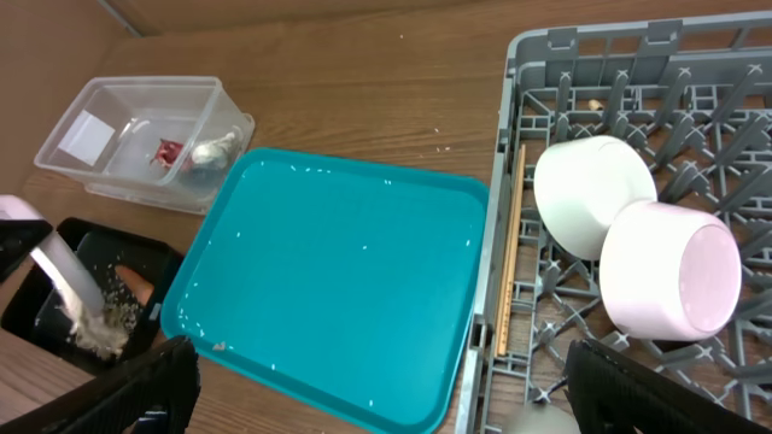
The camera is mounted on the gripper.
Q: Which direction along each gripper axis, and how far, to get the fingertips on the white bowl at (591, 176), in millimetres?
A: Right 173 mm, down 35 mm, forward 239 mm
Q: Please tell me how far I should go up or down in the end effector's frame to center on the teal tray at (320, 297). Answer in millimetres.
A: Down 225 mm
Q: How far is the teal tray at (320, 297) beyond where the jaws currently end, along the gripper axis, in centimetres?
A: 33.0 cm
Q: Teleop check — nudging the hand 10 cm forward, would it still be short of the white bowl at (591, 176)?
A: Yes
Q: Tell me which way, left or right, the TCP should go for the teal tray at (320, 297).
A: Left
